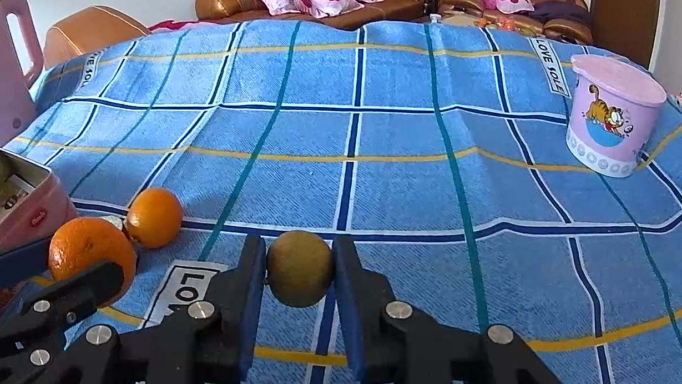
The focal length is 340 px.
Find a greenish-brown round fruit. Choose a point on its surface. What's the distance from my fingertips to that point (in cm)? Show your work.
Where the fingertips would meet: at (298, 249), depth ~ 12.9 cm
Greenish-brown round fruit: at (300, 268), depth ~ 10.5 cm
Ahead = object depth - fingertip depth = 10.5 - 12.9 = -2.4 cm
Right of the fingertips ~ 0.1 cm
Down from the fingertips ~ 0.0 cm
Straight-line distance = sqrt(ahead**2 + right**2 + down**2) = sqrt((-2.4)**2 + 0.1**2 + 0.0**2) = 2.4 cm
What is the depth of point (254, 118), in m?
0.325
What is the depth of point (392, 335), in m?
0.070
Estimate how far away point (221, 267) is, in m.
0.187
